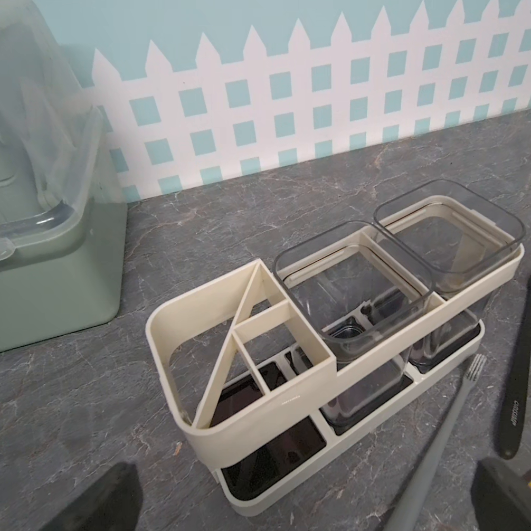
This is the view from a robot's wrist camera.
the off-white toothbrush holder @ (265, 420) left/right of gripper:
Left
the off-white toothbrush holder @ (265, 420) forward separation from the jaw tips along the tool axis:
2 in
